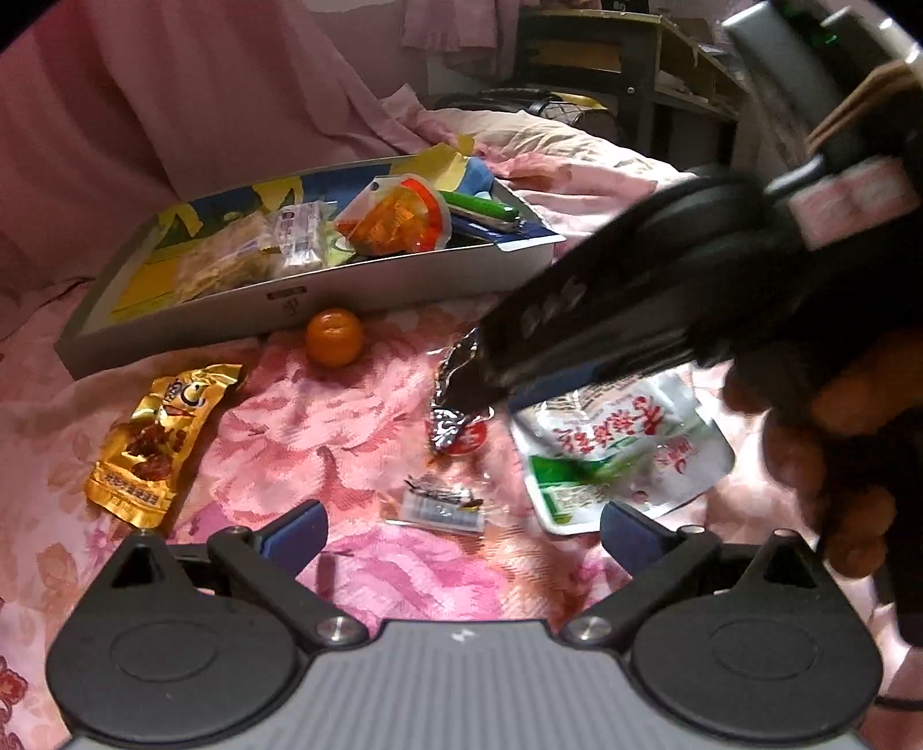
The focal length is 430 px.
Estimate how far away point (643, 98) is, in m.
0.611
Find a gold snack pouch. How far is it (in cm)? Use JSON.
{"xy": [136, 472], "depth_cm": 17.1}
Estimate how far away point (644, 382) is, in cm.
21.7
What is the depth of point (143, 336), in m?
0.214
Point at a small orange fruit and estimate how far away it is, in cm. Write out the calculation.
Position in the image: (334, 332)
Opposite edges: (334, 308), (334, 367)
Size in pixels = 367 - 308 = 59 px
Physical size ≈ 3.4 cm
Distance = focal length * physical size / size in pixels = 430 * 3.4 / 59 = 24.8 cm
